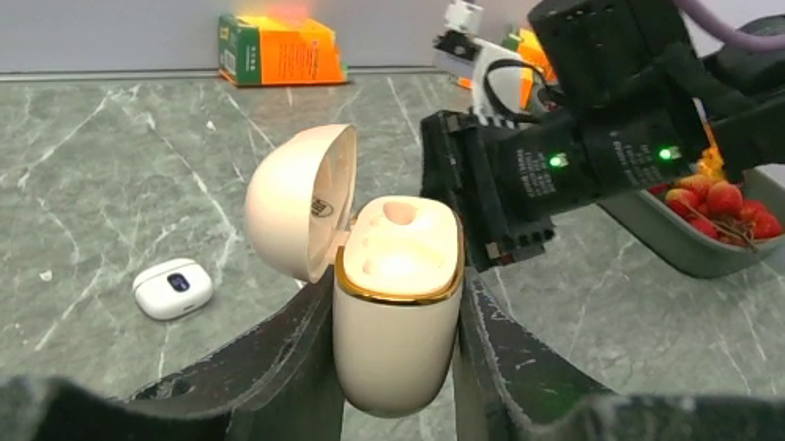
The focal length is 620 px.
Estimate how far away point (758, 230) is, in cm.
71.1
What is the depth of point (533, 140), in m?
0.360
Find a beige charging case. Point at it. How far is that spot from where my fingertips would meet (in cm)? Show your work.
Where the fingertips would meet: pixel (405, 277), depth ≈ 14.9 cm
Beige charging case: pixel (394, 255), depth ≈ 11.8 cm
Forward = object depth − fingertip depth = 11.8 − 14.9 = -3.1 cm
Right of the fingertips ≈ -0.1 cm
Down from the fingertips ≈ -0.8 cm
Distance = √(forward² + right² + down²) = √((-3.1)² + (-0.1)² + (-0.8)²) = 3.2 cm
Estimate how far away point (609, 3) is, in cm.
30.1
